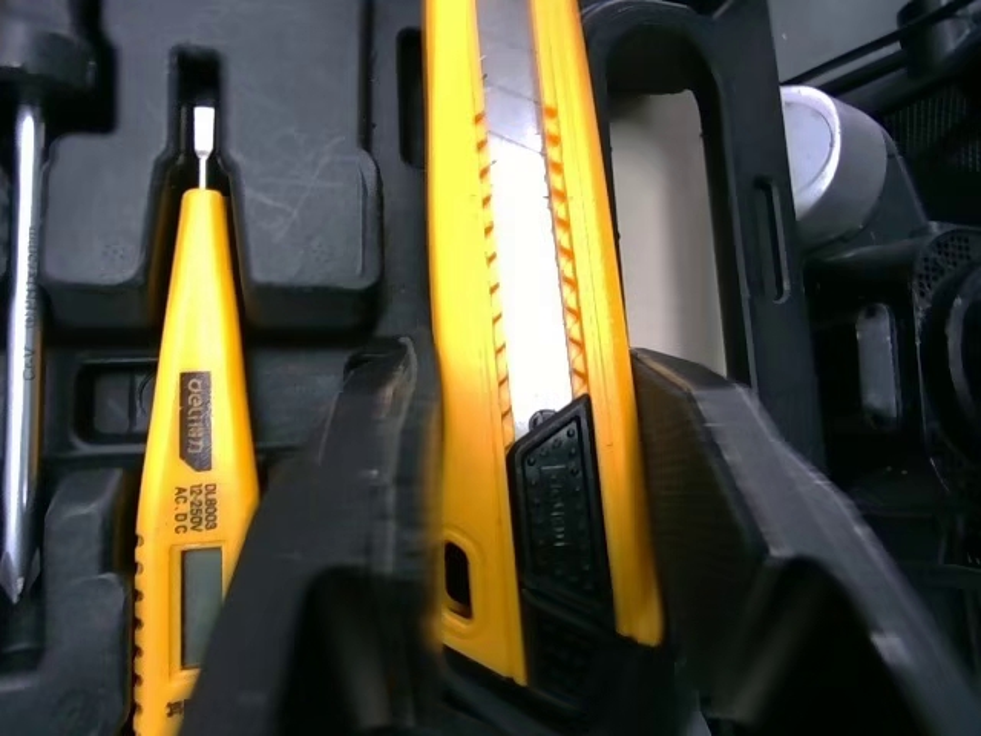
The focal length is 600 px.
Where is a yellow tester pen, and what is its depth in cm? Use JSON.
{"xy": [200, 491], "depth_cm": 9.1}
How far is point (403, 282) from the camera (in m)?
0.11
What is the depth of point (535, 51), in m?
0.10
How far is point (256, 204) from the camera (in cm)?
10.4
